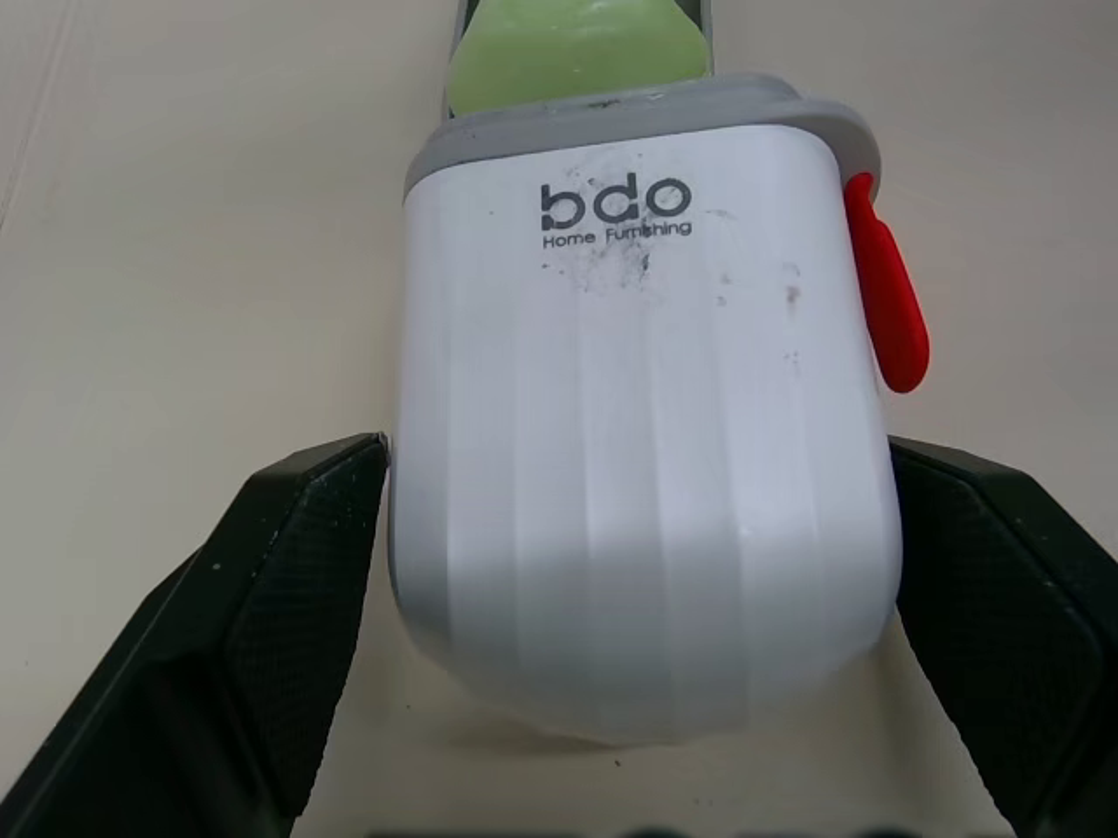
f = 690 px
Width-wise, the white case cover at (x=643, y=421) comes in at 2.2 inches.
The depth of the white case cover at (x=643, y=421) is 3.0 inches.
Physically, the white case cover at (x=643, y=421) is about 3.3 inches in length.
